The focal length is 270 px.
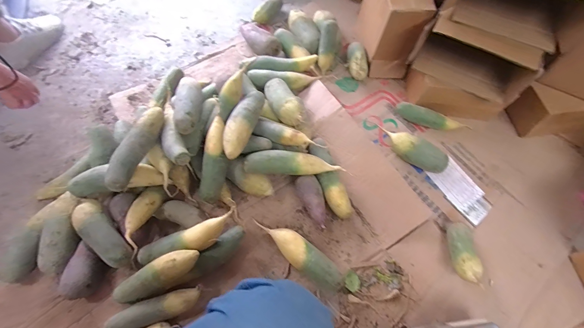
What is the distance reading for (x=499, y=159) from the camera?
2.748 feet

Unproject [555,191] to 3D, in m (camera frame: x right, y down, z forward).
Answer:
(0.783, 0.081, 0.806)

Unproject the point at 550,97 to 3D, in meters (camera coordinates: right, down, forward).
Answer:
(0.686, -0.177, 0.719)

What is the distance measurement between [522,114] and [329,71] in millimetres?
599

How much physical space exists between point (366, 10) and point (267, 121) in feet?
1.838

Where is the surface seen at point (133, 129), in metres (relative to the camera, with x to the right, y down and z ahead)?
(-0.359, -0.079, 0.614)

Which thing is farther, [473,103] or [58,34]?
[58,34]

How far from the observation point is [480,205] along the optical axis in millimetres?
764

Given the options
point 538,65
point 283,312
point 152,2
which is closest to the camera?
point 283,312

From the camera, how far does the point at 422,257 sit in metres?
0.690

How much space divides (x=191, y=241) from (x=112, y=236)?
0.188 metres

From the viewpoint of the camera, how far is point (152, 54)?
92.6 centimetres

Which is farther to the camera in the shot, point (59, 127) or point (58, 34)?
point (58, 34)

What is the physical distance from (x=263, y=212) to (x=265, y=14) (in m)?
0.717

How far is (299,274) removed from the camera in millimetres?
659

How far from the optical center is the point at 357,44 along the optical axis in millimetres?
931

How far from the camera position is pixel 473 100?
81.8cm

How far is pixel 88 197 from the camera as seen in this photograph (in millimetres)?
648

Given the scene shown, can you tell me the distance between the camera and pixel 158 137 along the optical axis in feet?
2.105

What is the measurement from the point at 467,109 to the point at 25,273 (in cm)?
123.9

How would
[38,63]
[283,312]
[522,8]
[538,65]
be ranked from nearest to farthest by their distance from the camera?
1. [283,312]
2. [538,65]
3. [522,8]
4. [38,63]

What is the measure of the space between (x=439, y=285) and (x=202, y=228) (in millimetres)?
584

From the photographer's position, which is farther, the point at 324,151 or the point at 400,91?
the point at 400,91
